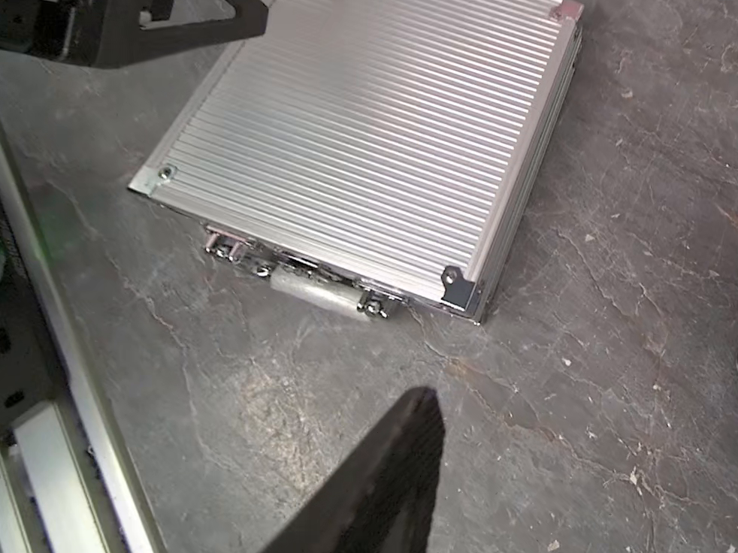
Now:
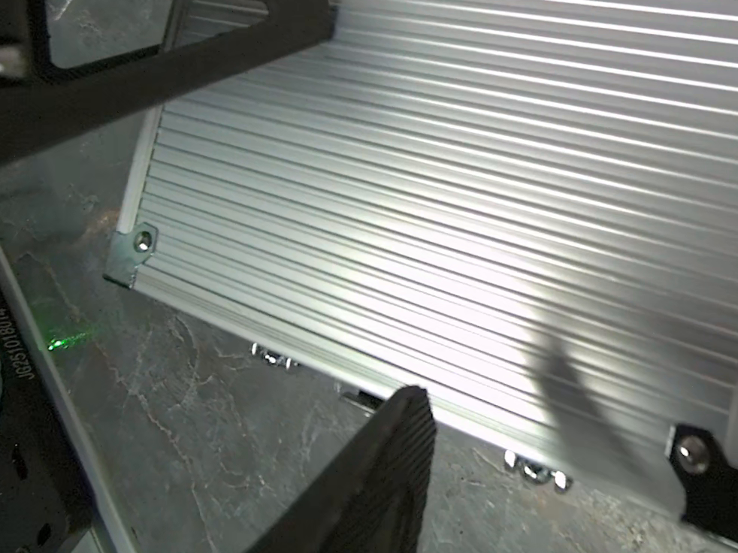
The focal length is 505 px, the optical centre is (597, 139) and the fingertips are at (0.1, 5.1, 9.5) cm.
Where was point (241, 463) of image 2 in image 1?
[237, 349]
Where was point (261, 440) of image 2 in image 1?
[260, 334]
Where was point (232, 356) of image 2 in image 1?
[248, 276]
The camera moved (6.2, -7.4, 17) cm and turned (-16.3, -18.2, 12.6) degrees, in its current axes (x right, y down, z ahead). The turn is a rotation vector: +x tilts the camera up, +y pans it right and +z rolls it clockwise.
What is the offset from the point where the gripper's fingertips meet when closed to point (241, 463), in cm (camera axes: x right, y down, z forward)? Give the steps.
Match in image 1: (237, 349)
Lens distortion: small
Without the rotation = (237, 349) rotated by (16.3, 18.2, -12.6) degrees = (484, 220)
Parallax in x = 484 - 241 = 243 px
Pixels from centre = 484 - 597 = -113 px
Depth = (focal length * move right - pixels from centre * move ahead) / parallax = (505 * 6.2 - (-113) * 17) / 243 = (3131 - (-1921)) / 243 = 5052 / 243 = 20.8 cm
Right of the camera ~ -14.7 cm
Down from the camera ~ 12.5 cm
From the fingertips = (right, down, depth) - fingertips = (-14.7, 12.5, 20.8) - (0.1, 5.1, 9.5) = (-14.8, 7.4, 11.3) cm
Would closing now pinch that exact spot? no
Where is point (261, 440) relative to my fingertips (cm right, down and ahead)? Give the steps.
Match in image 1: (260, 334)
Lens distortion: small
Without the rotation = (260, 334) rotated by (16.3, 18.2, -12.6) degrees = (496, 207)
Parallax in x = 496 - 261 = 235 px
Pixels from centre = 496 - 597 = -101 px
Depth = (focal length * move right - pixels from centre * move ahead) / parallax = (505 * 6.2 - (-101) * 17) / 235 = (3131 - (-1717)) / 235 = 4848 / 235 = 20.6 cm
Right of the camera ~ -13.7 cm
Down from the camera ~ 11.5 cm
From the fingertips = (right, down, depth) - fingertips = (-13.7, 11.5, 20.6) - (0.1, 5.1, 9.5) = (-13.8, 6.4, 11.1) cm
Would closing now pinch that exact spot? no
